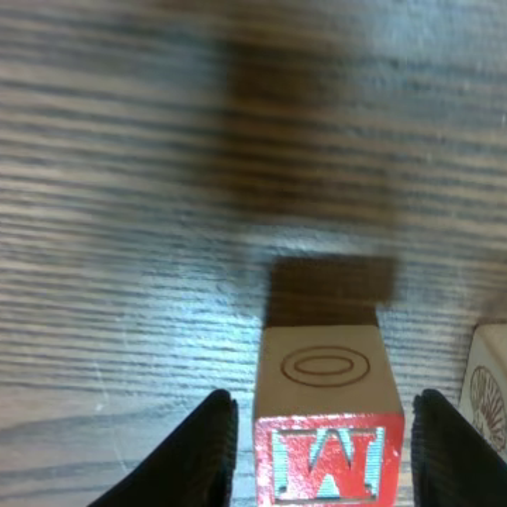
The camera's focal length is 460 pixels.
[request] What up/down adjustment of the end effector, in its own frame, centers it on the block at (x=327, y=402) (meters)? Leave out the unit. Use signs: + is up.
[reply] 0.006
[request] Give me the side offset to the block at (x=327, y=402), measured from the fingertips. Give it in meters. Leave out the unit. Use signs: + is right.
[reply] 0.003
